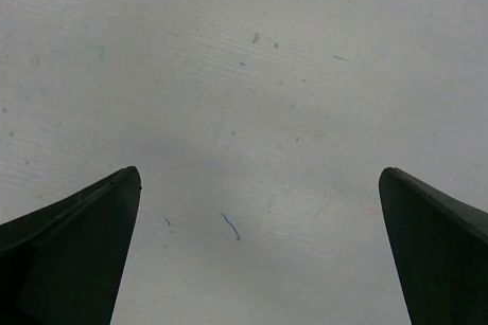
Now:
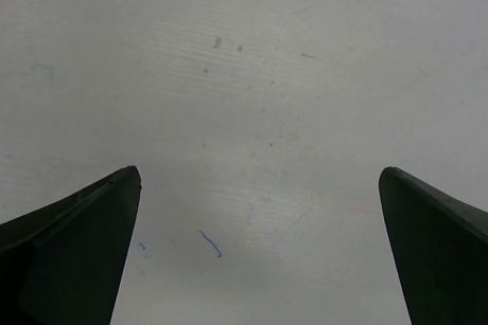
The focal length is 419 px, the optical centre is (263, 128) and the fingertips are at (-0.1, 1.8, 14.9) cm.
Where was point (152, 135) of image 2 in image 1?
[186, 119]
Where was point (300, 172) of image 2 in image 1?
[322, 168]
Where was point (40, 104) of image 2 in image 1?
[89, 80]
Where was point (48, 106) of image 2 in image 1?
[95, 83]
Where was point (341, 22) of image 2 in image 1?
[375, 29]
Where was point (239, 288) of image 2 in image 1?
[253, 273]
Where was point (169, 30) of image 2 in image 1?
[212, 22]
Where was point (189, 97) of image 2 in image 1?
[224, 87]
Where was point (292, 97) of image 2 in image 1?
[321, 96]
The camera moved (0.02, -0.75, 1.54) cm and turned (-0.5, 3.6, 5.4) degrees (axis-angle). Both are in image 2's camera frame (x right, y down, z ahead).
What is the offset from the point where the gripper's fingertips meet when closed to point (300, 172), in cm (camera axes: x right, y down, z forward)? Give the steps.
Match in image 1: (322, 168)
Lens distortion: small
With the camera's turn undone = (322, 168) rotated by (0.5, -3.6, -5.4) degrees = (299, 160)
Parallax in y = 160 - 172 = -12 px
Pixels from centre = 160 - 128 = 32 px
Depth = (focal length * move down - pixels from centre * move ahead) / parallax = (419 * (-0.75) - 32 * 1.54) / (-12) = (-314.25 - 49.28) / (-12) = -363.53 / (-12) = 30.3 cm
Right of the camera = (x - centre x) * depth / focal length = (300 - 263) * 30.3 / 419 = 2.7 cm
Down from the camera = (y - centre y) * depth / focal length = (172 - 128) * 30.3 / 419 = 3.2 cm
From the fingertips = (right, down, depth) - fingertips = (2.7, 3.2, 30.3) - (-0.1, 1.8, 14.9) = (2.8, 1.4, 15.4) cm
Would the fingertips close on that exact spot? no
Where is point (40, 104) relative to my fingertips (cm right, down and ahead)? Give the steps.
Match in image 1: (89, 80)
Lens distortion: small
With the camera's turn undone = (89, 80) rotated by (0.5, -3.6, -5.4) degrees = (53, 93)
Parallax in x = 53 - 40 = 13 px
Pixels from centre = 53 - 263 = -210 px
Depth = (focal length * move right - pixels from centre * move ahead) / parallax = (419 * 0.02 - (-210) * 1.54) / 13 = (8.38 - (-323.4)) / 13 = 331.78 / 13 = 25.5 cm
Right of the camera = (x - centre x) * depth / focal length = (40 - 263) * 25.5 / 419 = -13.6 cm
Down from the camera = (y - centre y) * depth / focal length = (104 - 128) * 25.5 / 419 = -1.5 cm
From the fingertips = (right, down, depth) - fingertips = (-13.6, -1.5, 25.5) - (-0.1, 1.8, 14.9) = (-13.5, -3.3, 10.6) cm
Would the fingertips close on that exact spot? no
